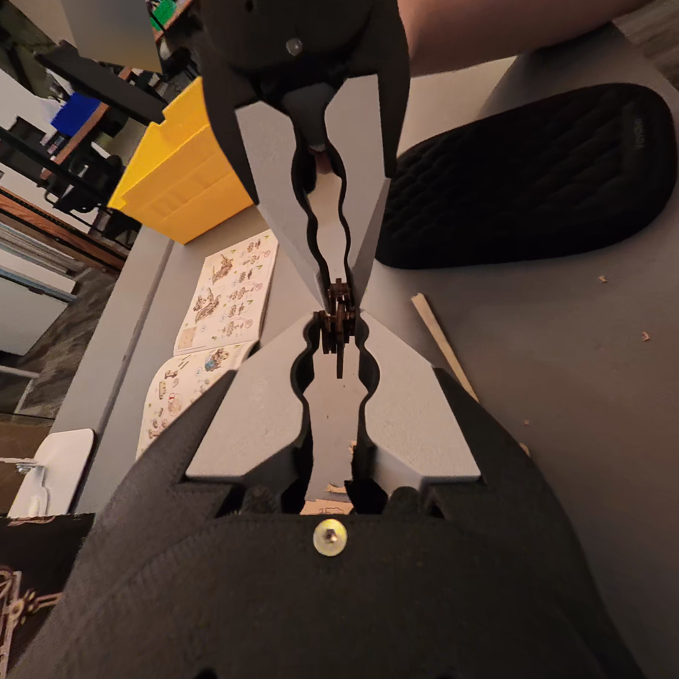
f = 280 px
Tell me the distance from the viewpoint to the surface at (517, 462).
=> 6.6cm
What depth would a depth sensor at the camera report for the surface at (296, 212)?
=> 13.8cm
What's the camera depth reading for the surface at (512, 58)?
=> 25.9cm
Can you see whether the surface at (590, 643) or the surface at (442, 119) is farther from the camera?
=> The surface at (442, 119)
